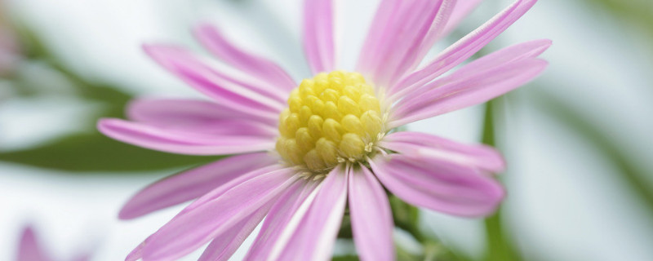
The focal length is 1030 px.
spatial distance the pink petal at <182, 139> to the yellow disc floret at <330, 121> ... 1 cm
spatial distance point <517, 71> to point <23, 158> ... 5 cm
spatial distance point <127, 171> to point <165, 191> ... 2 cm
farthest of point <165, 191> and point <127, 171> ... point <127, 171>
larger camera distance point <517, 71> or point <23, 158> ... point <23, 158>
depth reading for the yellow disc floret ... 7 cm
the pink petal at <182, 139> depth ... 7 cm
